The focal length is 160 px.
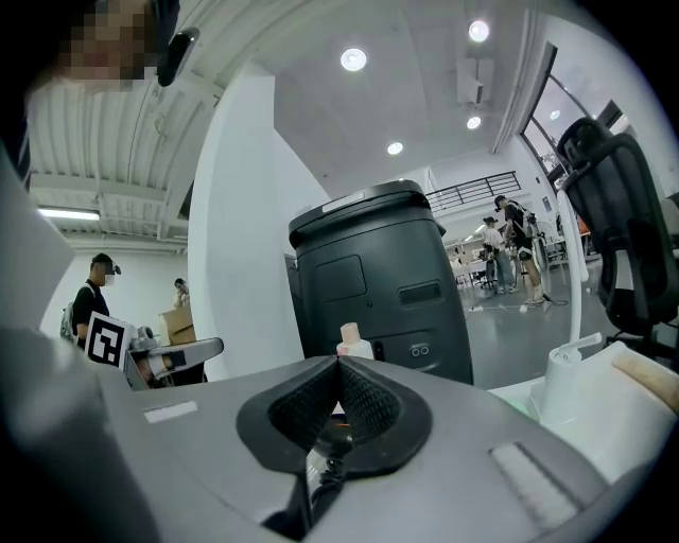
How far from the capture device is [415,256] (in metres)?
0.432

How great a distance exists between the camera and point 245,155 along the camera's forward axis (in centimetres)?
42.4

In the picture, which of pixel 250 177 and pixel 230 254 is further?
pixel 250 177

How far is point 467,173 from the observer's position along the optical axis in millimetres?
3953

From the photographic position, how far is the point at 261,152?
0.494m

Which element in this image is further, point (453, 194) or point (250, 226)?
point (453, 194)

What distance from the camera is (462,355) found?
0.376 meters

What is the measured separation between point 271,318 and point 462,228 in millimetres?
6090

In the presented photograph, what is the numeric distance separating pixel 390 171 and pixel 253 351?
6.231 meters

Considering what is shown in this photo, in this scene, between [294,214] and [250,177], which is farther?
[294,214]

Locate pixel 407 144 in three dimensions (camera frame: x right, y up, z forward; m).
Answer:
(2.134, 3.997, 3.932)

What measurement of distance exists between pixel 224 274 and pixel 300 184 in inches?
105.80

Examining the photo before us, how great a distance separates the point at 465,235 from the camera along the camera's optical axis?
455.0 centimetres

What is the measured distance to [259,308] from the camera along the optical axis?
1.275 ft

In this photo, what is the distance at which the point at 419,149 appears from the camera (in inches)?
158.41

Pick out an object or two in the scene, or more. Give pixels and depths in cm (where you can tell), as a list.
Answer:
- dark cabinet (371, 287): 45.9 cm
- cord (331, 468)

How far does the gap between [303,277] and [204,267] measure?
0.323 meters

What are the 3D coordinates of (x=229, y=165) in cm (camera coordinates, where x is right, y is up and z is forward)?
(-32.4, 32.2, 36.9)
